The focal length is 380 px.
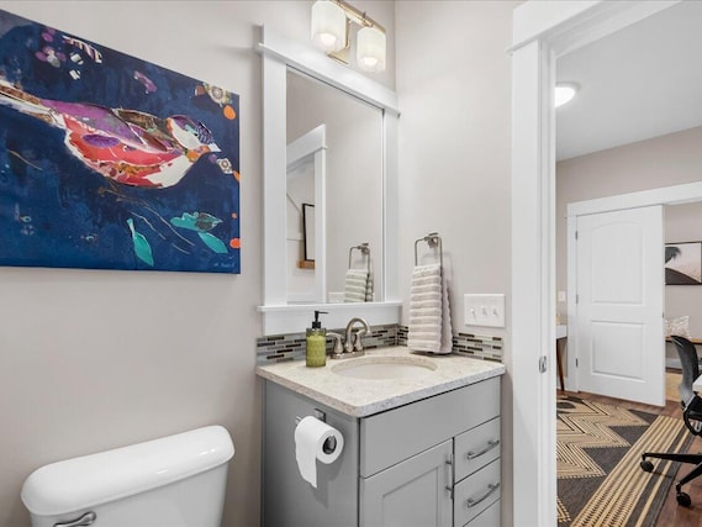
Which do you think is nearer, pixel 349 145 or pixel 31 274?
pixel 31 274

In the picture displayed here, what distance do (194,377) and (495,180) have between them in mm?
1291

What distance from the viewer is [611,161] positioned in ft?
13.2

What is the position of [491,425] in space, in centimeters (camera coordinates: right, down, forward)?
(51, 58, 138)

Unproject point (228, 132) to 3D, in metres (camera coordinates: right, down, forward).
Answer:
(-0.42, -0.45, 1.31)

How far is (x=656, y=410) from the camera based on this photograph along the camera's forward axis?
11.6 ft

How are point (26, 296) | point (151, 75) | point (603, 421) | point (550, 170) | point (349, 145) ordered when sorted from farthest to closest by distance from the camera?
point (603, 421), point (349, 145), point (550, 170), point (151, 75), point (26, 296)

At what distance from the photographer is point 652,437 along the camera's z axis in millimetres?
2939

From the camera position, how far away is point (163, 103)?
118 cm

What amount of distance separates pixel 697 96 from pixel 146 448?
4212 mm

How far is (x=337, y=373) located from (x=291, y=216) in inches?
24.9

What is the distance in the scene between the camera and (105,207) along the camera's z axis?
3.47ft

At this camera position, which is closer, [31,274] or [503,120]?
[31,274]

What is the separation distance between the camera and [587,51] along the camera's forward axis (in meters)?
2.39

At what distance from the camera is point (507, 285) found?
4.72ft

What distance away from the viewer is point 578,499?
6.81 feet

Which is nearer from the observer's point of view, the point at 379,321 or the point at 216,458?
the point at 216,458

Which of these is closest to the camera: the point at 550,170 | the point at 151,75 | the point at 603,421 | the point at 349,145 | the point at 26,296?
the point at 26,296

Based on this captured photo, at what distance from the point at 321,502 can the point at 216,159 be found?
43.8 inches

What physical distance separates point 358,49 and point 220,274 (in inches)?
42.5

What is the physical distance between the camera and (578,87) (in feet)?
9.23

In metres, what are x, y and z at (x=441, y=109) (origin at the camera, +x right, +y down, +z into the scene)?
(0.40, -0.68, 1.68)

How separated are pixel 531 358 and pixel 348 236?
2.93ft
